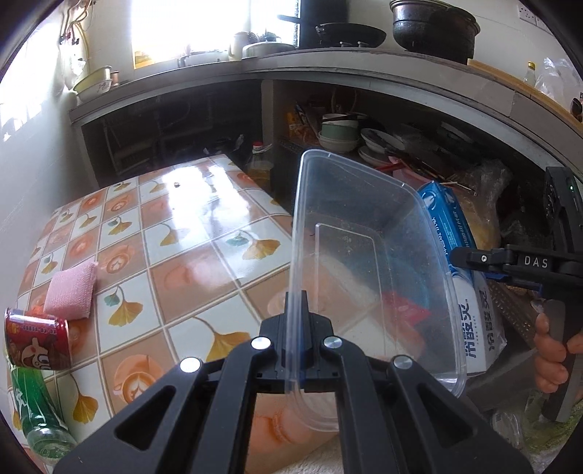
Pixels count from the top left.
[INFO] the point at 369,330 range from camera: 161 mm
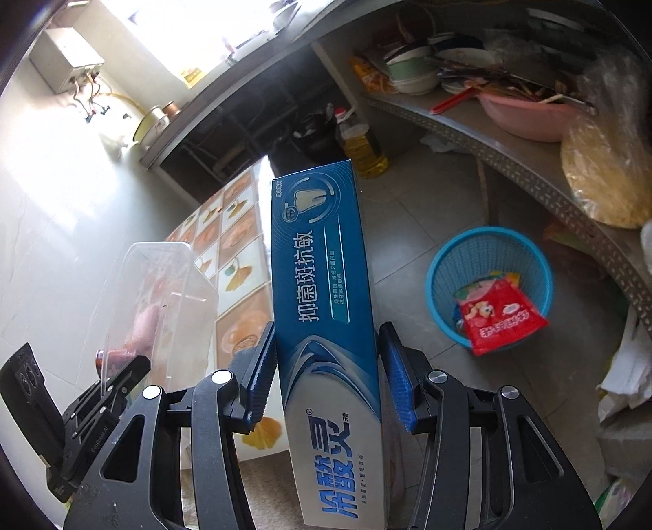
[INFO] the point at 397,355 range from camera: 87 mm
